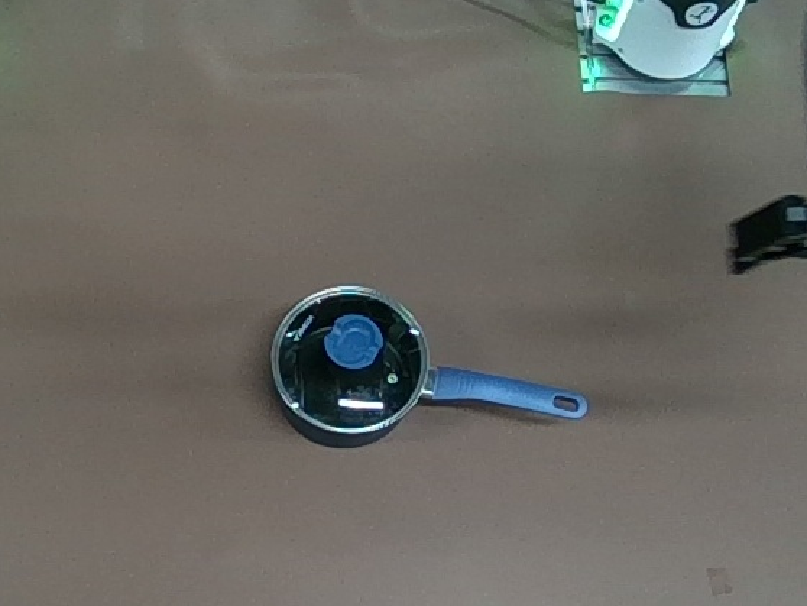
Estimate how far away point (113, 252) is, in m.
1.172
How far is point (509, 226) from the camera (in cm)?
118.2
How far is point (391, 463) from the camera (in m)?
1.086
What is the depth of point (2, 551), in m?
1.054
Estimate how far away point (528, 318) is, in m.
1.145
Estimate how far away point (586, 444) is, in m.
1.093
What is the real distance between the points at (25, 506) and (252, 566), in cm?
26.5
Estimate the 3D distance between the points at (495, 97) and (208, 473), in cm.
62.7
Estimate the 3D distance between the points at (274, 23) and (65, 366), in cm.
54.7
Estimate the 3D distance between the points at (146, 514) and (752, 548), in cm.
68.0
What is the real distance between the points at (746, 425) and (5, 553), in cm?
86.4
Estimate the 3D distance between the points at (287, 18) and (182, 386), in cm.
53.6
